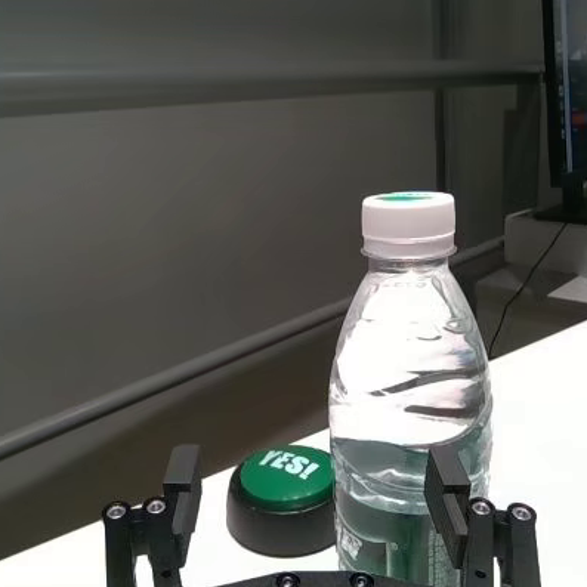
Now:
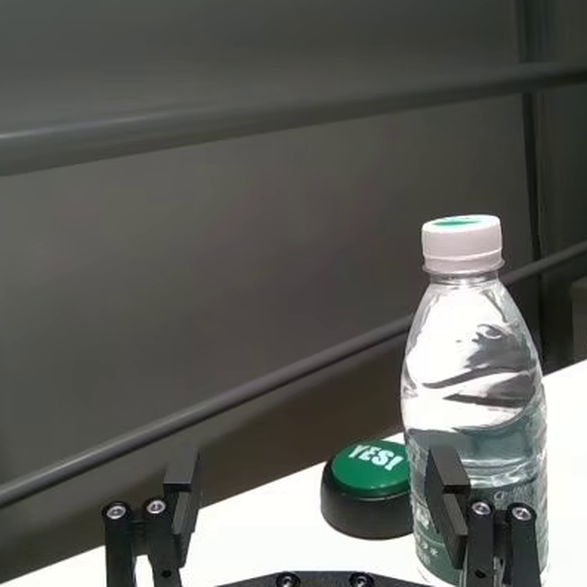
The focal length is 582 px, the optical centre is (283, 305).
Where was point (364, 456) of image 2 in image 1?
[276, 463]
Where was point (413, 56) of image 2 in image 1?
[331, 43]
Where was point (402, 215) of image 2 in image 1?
[316, 205]
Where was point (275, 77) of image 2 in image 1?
[188, 50]
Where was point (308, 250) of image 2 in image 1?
[217, 237]
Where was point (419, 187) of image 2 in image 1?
[333, 178]
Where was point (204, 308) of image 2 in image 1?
[103, 295]
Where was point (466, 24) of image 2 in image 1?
[385, 16]
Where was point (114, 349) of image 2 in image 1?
out of view
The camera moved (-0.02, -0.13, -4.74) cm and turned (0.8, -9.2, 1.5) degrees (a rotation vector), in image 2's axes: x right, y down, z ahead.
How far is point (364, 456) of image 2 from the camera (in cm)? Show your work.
Same point in image 1: (276, 463)
Lens distortion: small
Without the rotation = (276, 463) rotated by (-0.8, 9.2, -1.5) degrees = (375, 473)
Disparity in y = 473 - 456 = 17 px
Pixels from centre = 473 - 305 = 168 px
Depth = (focal length * move down - pixels from centre * move ahead) / disparity = (582 * (-0.13) - 168 * (-4.74)) / 17 = (-75.66 - (-796.32)) / 17 = 720.66 / 17 = 42.4 cm
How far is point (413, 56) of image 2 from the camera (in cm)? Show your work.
Same point in image 1: (331, 43)
Lens distortion: small
Without the rotation = (331, 43) rotated by (-0.8, 9.2, -1.5) degrees = (420, 44)
Disparity in y = 44 - 56 = -12 px
Pixels from centre = 44 - 305 = -261 px
Depth = (focal length * move down - pixels from centre * move ahead) / disparity = (582 * (-0.13) - (-261) * (-4.74)) / (-12) = (-75.66 - 1237.14) / (-12) = -1312.8 / (-12) = 109.4 cm
